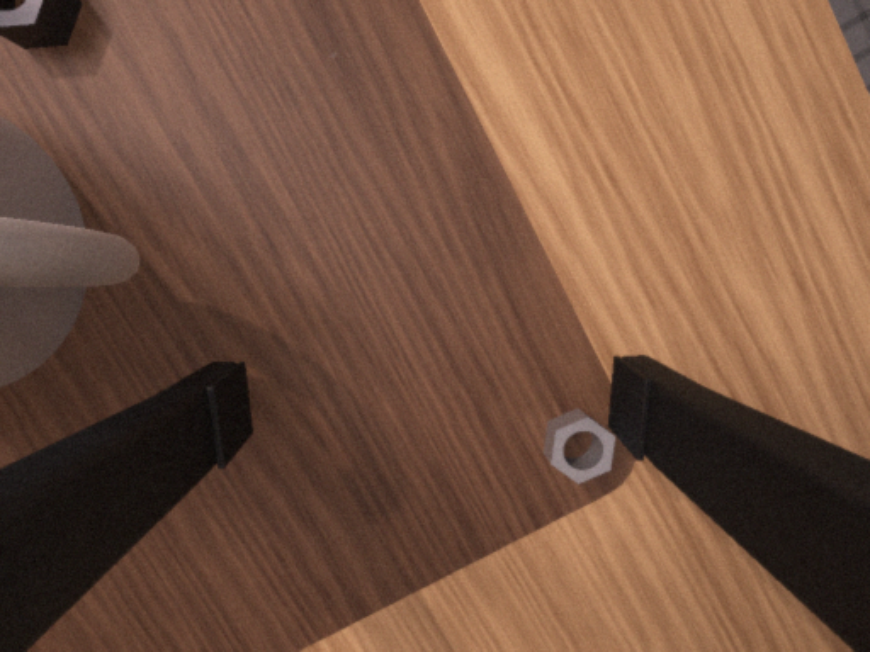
offset to the nut @ column 587, row 460, gripper frame - Right: 1.7 inches, down: 0.7 inches, back: 0.1 inches.
the surface at column 359, row 95 forward separation from the fingertips along the tool axis - 0.6 inches.
lateral gap from the jaws to the surface at column 359, row 95 - Left: 0.7 inches.
lateral correction for the surface at column 525, row 84 - Right: 1.0 inches.
the surface at column 94, row 219 left/right of gripper - Left.
fingers to the surface at column 525, row 84 forward along the approach axis - 0.6 inches.
axial distance tip to the surface at column 94, row 219 - 0.4 inches.
